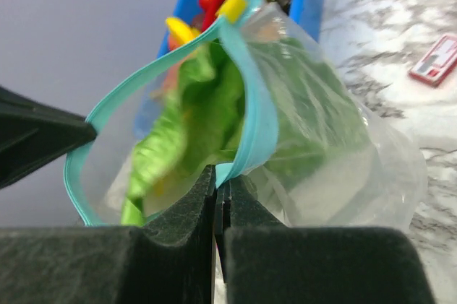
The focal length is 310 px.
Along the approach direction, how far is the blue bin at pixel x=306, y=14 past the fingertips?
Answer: approximately 13.6 inches
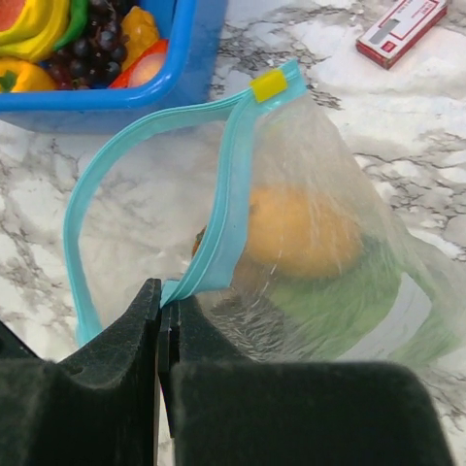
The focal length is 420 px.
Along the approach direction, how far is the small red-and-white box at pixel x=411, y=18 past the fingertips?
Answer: approximately 11.8 inches
